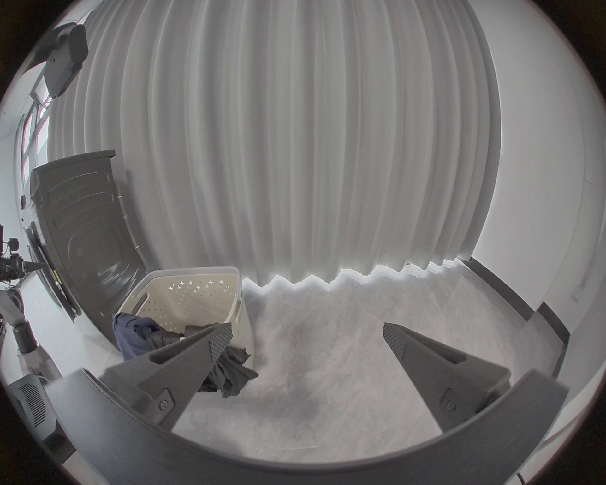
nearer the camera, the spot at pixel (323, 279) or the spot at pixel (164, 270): spot at pixel (164, 270)
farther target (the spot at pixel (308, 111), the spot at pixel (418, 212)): spot at pixel (418, 212)
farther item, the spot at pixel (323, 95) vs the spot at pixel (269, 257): spot at pixel (269, 257)
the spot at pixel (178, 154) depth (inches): 23.5
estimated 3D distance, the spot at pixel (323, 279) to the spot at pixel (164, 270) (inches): 30.8
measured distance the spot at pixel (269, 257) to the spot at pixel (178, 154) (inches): 27.0
